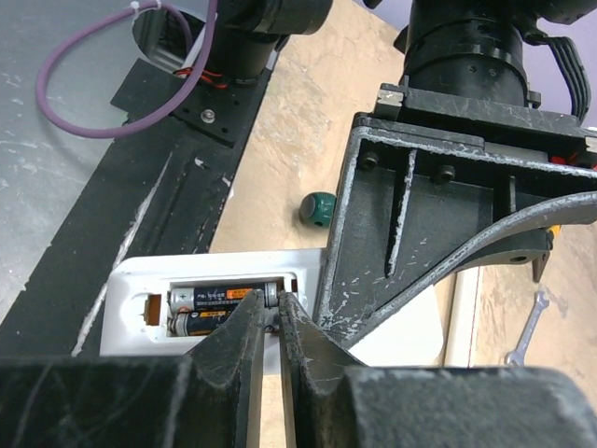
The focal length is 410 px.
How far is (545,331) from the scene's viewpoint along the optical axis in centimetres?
49.8

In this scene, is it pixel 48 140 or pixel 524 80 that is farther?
pixel 48 140

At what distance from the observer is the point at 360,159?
0.525 ft

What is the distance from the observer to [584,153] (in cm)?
15.6

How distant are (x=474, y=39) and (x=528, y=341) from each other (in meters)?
0.405

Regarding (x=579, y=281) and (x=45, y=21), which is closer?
(x=45, y=21)

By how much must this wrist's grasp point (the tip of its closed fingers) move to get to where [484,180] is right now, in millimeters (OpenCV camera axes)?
(81, -45, 13)

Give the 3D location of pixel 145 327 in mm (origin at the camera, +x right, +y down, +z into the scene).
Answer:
(-58, 39, 151)

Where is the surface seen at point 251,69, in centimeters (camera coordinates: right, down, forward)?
(-4.8, -15.6, 40.8)

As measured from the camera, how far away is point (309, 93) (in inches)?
18.79

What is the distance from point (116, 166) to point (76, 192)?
4.0 centimetres

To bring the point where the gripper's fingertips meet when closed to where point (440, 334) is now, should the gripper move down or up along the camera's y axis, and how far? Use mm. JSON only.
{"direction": "down", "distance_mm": 84}

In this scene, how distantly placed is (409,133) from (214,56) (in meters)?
0.297

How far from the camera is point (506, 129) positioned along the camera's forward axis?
0.156m

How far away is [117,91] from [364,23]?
390 mm

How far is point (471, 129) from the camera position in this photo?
0.159 metres

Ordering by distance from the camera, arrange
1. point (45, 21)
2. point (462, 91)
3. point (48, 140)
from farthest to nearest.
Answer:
1. point (45, 21)
2. point (48, 140)
3. point (462, 91)

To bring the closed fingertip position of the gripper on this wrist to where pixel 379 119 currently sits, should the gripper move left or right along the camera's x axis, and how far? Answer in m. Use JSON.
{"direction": "right", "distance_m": 0.041}

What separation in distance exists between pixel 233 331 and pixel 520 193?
0.123m

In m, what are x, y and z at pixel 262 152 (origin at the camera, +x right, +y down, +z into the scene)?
(-0.037, -0.072, 0.409)

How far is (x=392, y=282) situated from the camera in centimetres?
14.9

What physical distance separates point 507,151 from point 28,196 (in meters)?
0.309

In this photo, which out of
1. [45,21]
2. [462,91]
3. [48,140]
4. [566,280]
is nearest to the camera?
[462,91]

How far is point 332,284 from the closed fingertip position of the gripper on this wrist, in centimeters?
2.3

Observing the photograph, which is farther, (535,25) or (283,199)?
(283,199)

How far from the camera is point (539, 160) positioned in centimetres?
15.7

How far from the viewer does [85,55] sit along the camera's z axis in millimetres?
359
